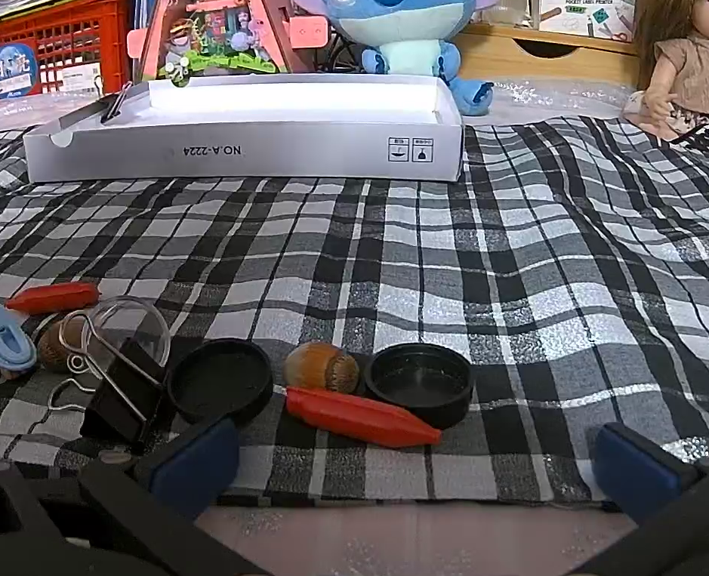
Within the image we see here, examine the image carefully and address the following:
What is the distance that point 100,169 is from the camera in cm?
34.0

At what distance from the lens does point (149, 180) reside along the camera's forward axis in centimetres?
33.7

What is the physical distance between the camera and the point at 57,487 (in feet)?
0.262

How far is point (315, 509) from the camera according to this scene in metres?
0.135

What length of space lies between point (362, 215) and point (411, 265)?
0.182ft

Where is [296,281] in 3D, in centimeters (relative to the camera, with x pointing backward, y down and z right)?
(-22.5, -0.3, -2.3)

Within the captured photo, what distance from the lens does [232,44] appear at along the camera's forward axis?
52.3 centimetres

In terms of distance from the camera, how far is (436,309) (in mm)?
216

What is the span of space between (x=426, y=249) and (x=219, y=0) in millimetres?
406

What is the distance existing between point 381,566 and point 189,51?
0.546m

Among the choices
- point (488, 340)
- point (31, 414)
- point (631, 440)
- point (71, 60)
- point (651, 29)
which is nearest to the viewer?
point (631, 440)

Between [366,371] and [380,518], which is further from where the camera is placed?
[366,371]

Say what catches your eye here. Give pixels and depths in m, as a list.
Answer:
- white box [246, 132]: 0.324 m

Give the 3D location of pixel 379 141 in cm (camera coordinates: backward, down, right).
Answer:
(-32.1, -8.5, 1.3)

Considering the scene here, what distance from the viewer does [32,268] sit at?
9.64 inches

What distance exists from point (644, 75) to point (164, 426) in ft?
1.966

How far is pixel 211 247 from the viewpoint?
0.258 meters

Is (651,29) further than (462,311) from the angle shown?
Yes
